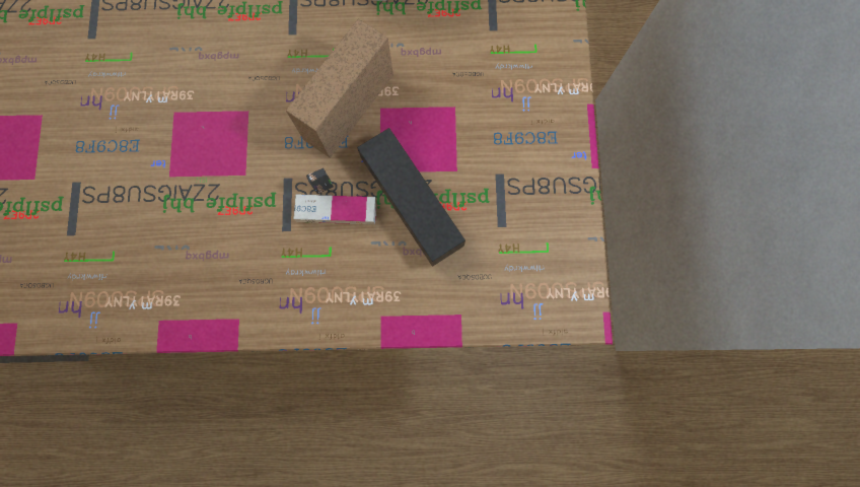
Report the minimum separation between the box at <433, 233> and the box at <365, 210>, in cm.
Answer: 1.3 centimeters
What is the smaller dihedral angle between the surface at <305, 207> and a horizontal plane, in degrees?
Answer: 0 degrees
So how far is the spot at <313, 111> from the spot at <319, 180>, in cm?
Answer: 8.4 centimeters
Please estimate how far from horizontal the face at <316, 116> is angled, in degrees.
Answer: 1 degree
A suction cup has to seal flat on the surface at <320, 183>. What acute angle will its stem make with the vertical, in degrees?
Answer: 89 degrees
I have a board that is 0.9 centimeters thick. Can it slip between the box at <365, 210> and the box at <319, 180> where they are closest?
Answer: no
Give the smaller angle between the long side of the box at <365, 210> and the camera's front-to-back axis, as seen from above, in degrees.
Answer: 86 degrees
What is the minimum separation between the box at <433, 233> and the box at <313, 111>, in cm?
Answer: 3.3 centimeters
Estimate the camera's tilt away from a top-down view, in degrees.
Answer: 11 degrees
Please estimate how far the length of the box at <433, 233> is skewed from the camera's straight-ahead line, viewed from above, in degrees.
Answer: 31 degrees
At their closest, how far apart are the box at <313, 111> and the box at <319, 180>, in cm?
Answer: 3.0 centimeters
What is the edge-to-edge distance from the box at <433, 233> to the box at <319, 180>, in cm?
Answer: 4.9 centimeters
